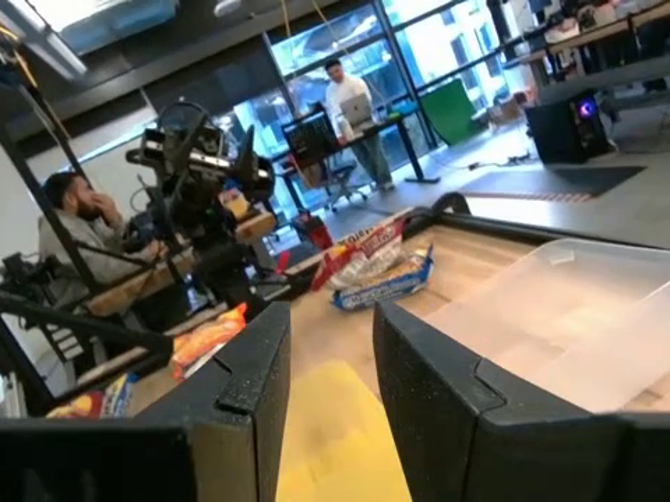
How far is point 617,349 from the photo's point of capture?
1.019ft

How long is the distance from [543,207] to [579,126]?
80.7cm

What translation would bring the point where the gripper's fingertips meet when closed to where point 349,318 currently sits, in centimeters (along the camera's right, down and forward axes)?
(1.6, 6.8, 47.7)

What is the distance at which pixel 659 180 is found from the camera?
97.98 inches

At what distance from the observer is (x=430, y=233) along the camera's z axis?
2.555 feet

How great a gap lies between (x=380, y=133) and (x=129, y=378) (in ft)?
12.428

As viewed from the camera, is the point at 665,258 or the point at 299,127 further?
the point at 299,127

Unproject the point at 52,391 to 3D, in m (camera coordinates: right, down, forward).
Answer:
(-0.512, 0.255, 0.783)

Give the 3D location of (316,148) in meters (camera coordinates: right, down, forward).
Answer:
(-0.171, -0.889, 3.962)

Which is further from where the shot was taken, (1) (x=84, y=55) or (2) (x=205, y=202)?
(1) (x=84, y=55)

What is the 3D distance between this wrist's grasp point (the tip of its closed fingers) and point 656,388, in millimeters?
297

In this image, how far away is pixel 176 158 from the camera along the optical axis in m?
0.555

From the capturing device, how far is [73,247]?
1606mm

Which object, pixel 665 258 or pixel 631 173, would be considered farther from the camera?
pixel 631 173

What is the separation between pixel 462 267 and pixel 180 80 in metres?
4.105

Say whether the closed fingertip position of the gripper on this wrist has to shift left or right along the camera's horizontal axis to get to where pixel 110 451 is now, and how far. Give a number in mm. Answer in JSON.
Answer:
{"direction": "left", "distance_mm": 20}

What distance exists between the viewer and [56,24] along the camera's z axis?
3297 mm

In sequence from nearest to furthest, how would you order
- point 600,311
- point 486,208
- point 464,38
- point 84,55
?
point 600,311 < point 486,208 < point 84,55 < point 464,38

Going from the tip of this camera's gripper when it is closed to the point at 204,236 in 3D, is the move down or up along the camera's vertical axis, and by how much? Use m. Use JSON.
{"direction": "up", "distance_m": 0.041}

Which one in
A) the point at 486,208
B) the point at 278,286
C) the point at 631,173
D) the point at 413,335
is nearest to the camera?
the point at 413,335

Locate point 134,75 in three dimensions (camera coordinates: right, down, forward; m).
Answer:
(-1.797, -1.571, 3.945)

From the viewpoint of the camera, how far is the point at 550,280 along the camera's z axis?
1.461 ft

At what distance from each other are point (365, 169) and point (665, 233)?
2.613 meters

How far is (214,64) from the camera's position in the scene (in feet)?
13.460

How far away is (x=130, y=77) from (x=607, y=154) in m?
3.838

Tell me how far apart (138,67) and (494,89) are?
11.013ft

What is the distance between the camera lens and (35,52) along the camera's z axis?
326.4cm
